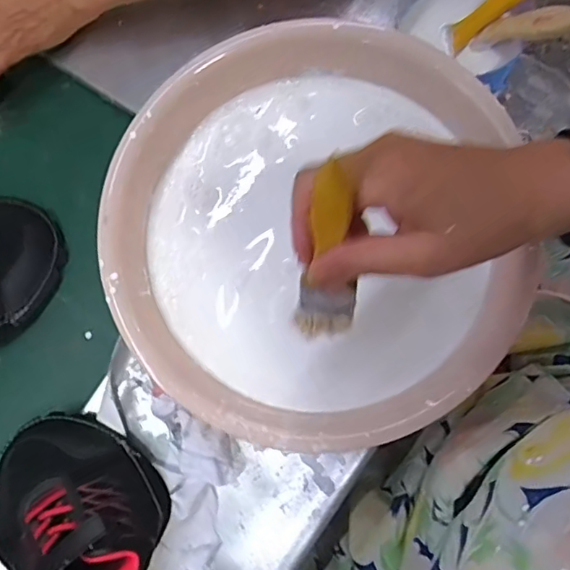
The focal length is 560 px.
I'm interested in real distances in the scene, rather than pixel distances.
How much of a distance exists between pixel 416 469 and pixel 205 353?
20.9 cm

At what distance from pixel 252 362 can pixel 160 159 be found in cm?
17.7

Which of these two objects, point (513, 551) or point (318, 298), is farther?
point (318, 298)

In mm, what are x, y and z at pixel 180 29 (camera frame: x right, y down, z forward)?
(-105, -256, 566)

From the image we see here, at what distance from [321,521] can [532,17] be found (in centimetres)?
43.2

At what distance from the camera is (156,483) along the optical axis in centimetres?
48.1

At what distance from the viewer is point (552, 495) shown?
262 millimetres

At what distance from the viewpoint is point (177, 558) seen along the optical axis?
49.0cm

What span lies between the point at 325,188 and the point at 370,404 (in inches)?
7.99

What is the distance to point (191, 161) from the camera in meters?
0.459

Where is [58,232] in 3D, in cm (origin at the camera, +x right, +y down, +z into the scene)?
(-23.2, -5.3, 57.9)

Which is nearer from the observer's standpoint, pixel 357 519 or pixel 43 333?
pixel 357 519

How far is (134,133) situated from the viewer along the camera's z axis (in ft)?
1.391

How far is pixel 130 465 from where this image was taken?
0.481 m

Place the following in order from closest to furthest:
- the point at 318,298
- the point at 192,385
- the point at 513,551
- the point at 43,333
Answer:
the point at 513,551, the point at 318,298, the point at 192,385, the point at 43,333

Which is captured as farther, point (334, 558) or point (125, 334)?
point (334, 558)

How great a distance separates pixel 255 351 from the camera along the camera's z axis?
444 mm

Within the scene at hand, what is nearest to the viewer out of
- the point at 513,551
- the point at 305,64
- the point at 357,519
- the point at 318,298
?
the point at 513,551

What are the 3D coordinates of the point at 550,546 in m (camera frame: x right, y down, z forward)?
(0.117, 0.115, 0.246)

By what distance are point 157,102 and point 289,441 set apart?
0.267 m

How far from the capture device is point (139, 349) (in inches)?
16.03

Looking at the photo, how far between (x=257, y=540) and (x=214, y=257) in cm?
25.0

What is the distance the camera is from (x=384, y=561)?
462 millimetres
